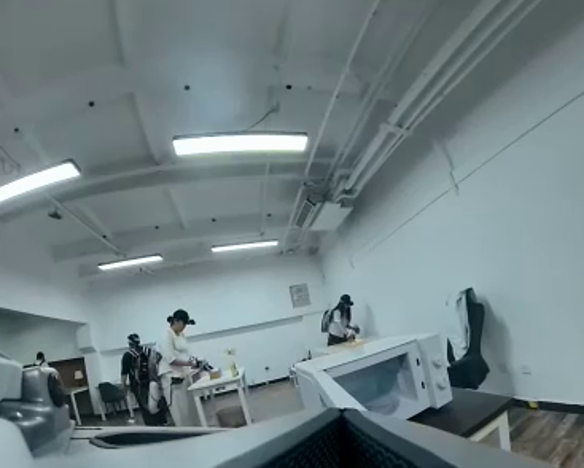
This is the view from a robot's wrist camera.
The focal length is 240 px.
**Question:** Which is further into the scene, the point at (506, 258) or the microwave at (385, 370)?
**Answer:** the point at (506, 258)

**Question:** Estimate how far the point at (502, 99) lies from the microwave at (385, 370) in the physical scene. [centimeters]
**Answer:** 238.6 cm

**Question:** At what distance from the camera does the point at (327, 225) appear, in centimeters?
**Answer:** 458.4 cm

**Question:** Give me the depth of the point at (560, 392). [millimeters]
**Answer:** 837 mm

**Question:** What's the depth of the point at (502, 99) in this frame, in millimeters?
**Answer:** 1550 mm

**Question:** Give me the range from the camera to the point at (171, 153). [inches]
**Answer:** 132.6 in

